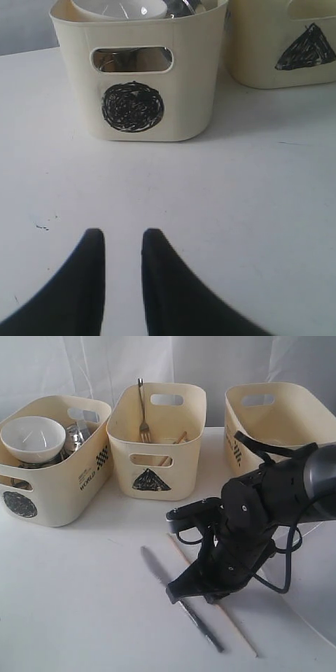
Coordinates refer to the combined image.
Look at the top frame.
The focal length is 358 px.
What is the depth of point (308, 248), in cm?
30.3
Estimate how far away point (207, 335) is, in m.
0.062
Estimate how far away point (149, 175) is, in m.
0.398
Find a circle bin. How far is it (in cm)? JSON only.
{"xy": [185, 87], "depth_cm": 37.3}
